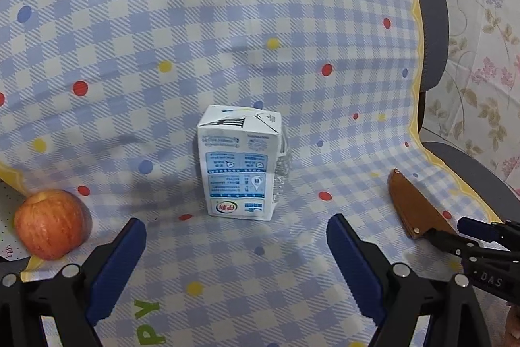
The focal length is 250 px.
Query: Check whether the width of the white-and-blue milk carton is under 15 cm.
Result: Yes
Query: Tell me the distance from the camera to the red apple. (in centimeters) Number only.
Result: 17.5
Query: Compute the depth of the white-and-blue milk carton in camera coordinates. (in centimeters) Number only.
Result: 20.4
